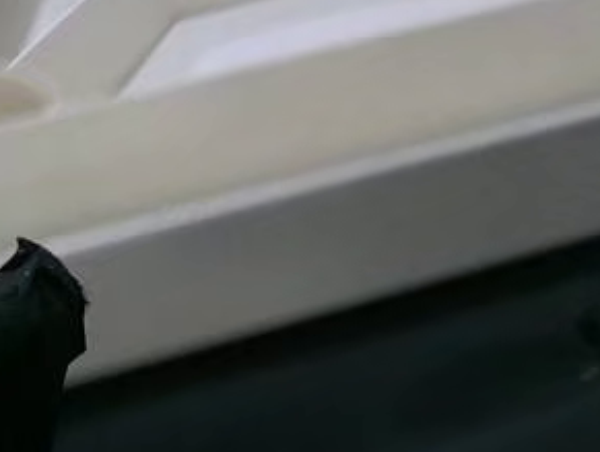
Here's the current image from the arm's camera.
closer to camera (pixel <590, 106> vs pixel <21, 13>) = pixel <590, 106>
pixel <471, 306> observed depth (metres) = 0.176
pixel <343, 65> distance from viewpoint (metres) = 0.173
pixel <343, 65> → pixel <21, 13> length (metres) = 0.155
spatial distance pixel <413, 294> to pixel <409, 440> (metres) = 0.035
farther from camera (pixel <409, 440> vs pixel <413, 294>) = pixel <413, 294>
